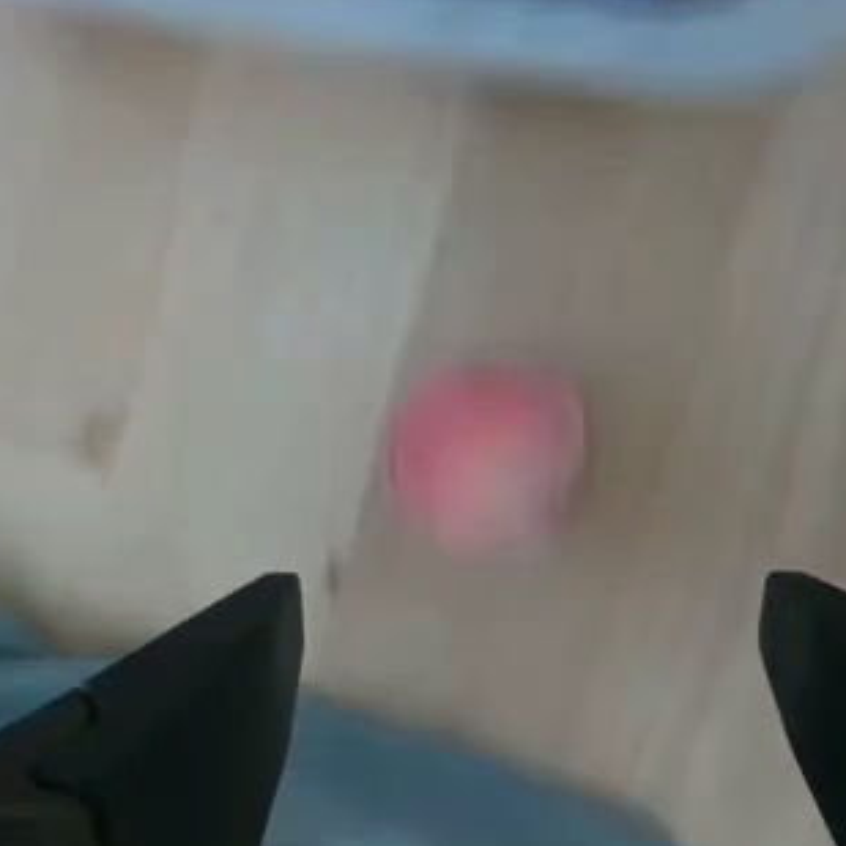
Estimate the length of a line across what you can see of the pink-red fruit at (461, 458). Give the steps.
Real span ~ 3.3 cm
Edges: (390, 458), (584, 458)
Apparent span = 584 - 390 = 194 px
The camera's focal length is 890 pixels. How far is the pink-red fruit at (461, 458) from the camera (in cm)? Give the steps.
Depth = focal length * real span / apparent span = 890 * 3.3 / 194 = 15.1 cm
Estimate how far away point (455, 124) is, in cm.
14.7
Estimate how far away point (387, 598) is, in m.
0.158
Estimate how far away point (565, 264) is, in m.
0.147
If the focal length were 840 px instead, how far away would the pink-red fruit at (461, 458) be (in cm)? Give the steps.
Depth = focal length * real span / apparent span = 840 * 3.3 / 194 = 14.3 cm
